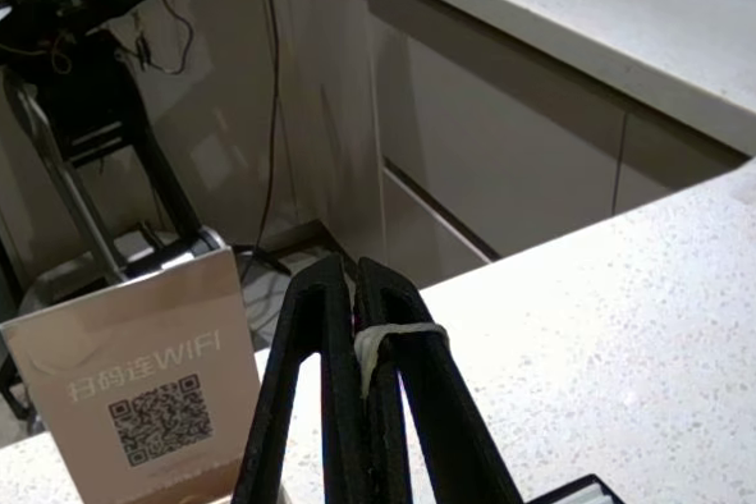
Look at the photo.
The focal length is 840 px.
From this vantage point, how far off is the QR-code sign at 160,420? No need to be exact.
Estimated at 16 inches.

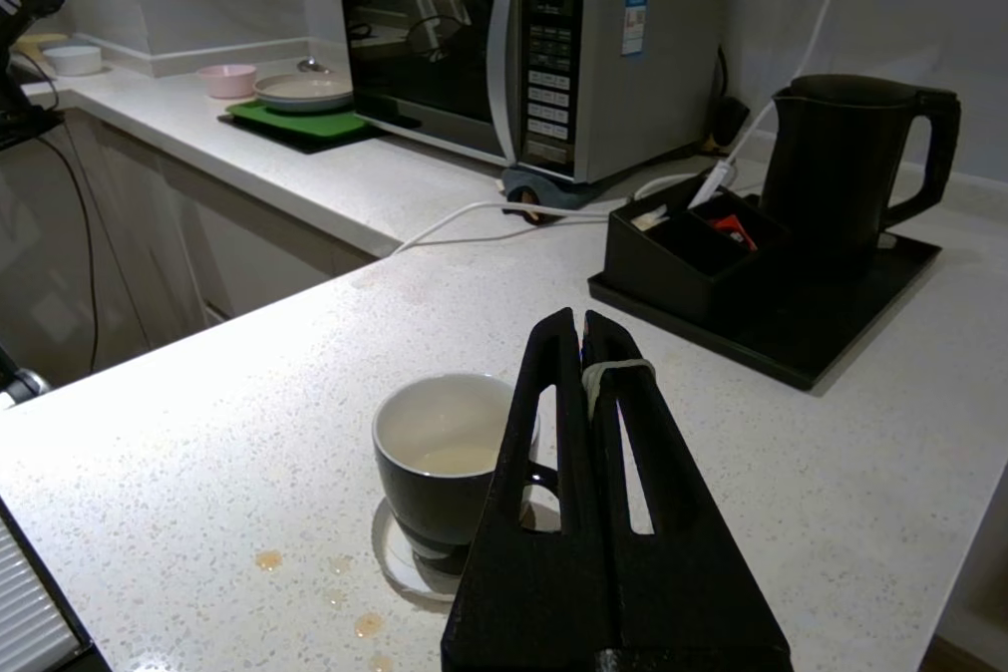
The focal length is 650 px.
From this vantage point, how far off is the black tray at 795,337? No need to be exact.
Estimated at 24 inches.

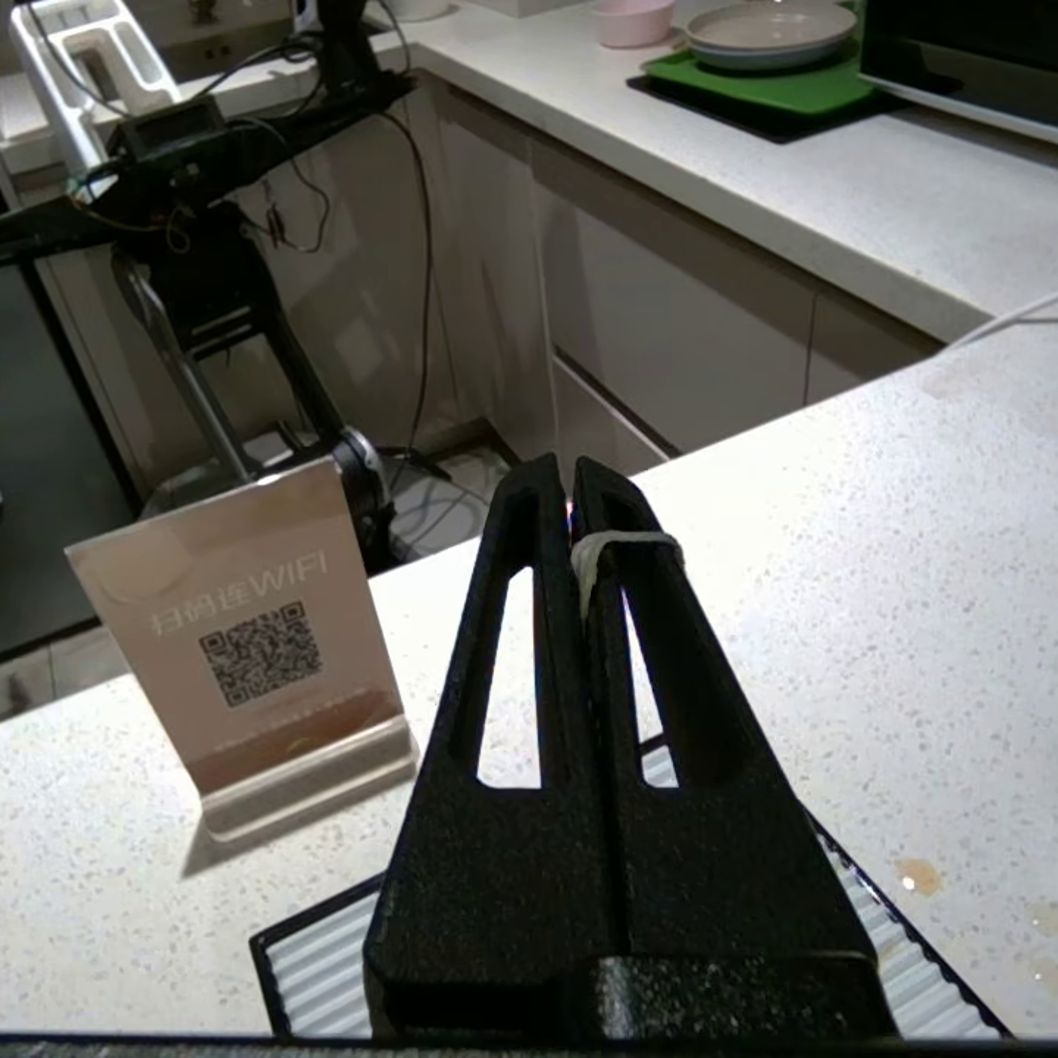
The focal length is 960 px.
From this vantage point, how far off is the QR-code sign at 265,651? No need to be exact.
Estimated at 16 inches.

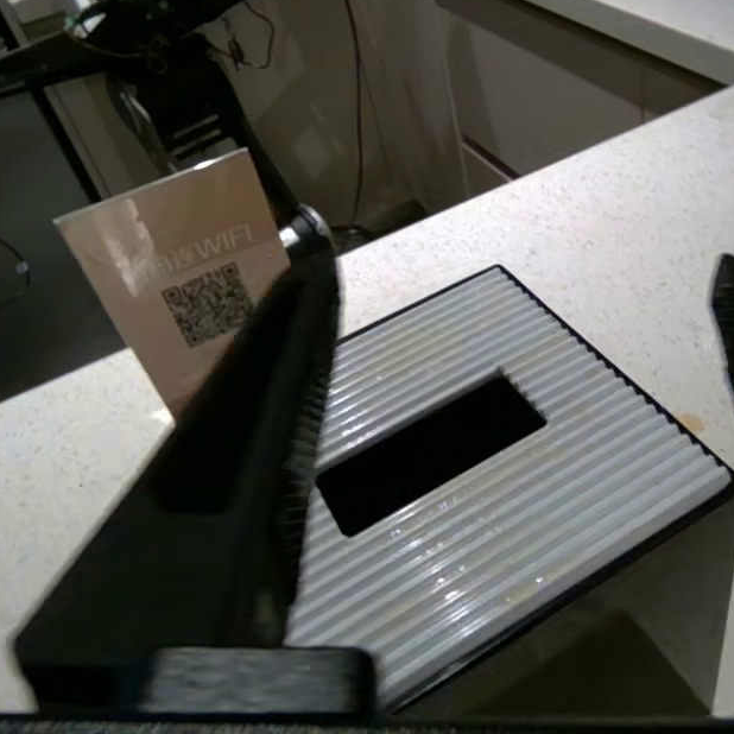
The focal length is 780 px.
From this vantage point, how far off is the QR-code sign at 210,304? No need to be exact.
Estimated at 18 inches.

